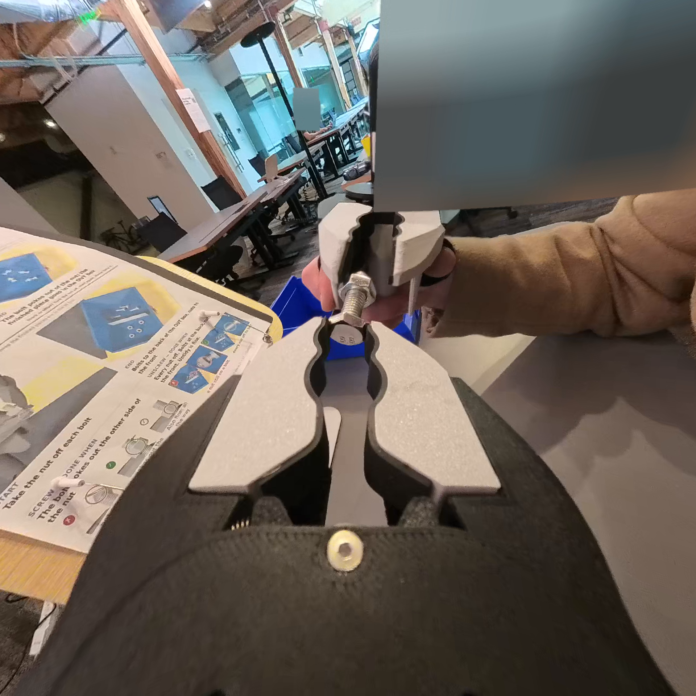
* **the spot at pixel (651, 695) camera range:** 3.9 cm
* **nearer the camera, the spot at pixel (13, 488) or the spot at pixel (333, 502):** The spot at pixel (13, 488)
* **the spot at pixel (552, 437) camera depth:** 32.9 cm
